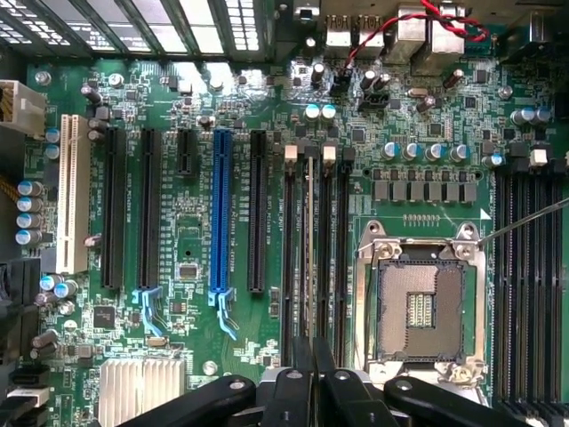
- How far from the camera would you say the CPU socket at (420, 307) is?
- 8.0 inches
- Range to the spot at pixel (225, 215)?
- 7.7 inches
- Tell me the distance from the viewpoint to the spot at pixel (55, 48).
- 7.6 inches
